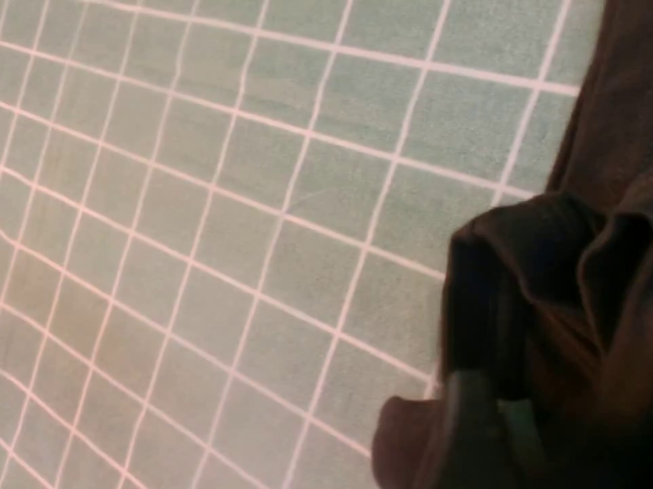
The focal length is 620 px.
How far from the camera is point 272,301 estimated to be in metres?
0.30

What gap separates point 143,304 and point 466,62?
0.22 meters

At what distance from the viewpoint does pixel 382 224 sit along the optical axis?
10.53 inches

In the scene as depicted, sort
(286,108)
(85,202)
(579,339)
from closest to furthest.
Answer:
(579,339) < (286,108) < (85,202)

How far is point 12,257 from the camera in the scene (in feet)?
1.44

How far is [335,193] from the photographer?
0.28 meters

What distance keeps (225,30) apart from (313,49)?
6.5 centimetres

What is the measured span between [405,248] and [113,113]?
22.7 cm

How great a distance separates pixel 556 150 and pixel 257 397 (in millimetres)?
177

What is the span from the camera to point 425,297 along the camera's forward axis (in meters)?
0.25

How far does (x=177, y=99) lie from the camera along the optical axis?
358mm

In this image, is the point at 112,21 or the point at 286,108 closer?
the point at 286,108

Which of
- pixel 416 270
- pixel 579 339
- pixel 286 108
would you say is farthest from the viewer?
pixel 286 108

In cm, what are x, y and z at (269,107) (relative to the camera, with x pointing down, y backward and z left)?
(-6.9, -31.6, 2.8)

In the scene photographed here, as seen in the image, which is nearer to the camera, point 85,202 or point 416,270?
point 416,270

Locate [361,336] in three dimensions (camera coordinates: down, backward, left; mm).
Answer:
(40, -267, -15)

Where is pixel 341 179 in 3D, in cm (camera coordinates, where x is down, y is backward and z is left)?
(-3.0, -28.4, -0.7)

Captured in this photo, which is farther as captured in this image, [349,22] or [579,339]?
[349,22]

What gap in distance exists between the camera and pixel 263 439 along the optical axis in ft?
0.96

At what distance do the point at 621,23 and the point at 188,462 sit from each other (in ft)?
0.91

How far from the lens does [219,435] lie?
12.22 inches

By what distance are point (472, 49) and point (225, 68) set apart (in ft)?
0.47

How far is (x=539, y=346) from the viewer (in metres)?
0.20
